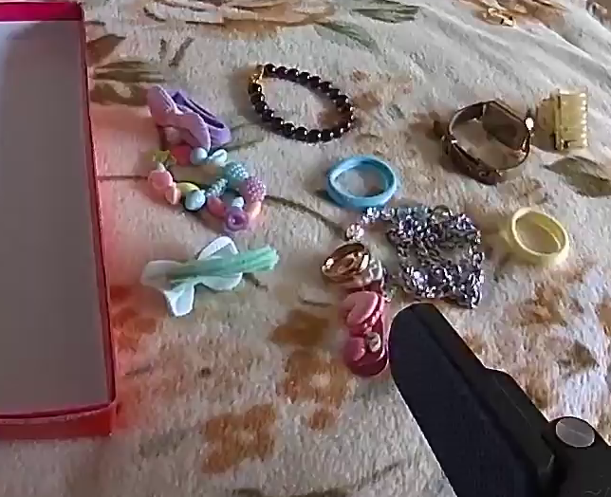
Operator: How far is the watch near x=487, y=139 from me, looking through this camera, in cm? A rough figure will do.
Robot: 36 centimetres.
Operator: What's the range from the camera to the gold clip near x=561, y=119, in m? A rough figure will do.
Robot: 0.36 metres.
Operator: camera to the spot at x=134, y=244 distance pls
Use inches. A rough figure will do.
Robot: 10 inches.
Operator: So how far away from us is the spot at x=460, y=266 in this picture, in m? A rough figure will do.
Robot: 0.28 metres.
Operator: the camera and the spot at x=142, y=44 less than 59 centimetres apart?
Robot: Yes.
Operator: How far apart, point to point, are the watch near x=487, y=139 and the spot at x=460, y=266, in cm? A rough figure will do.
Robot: 12 centimetres.
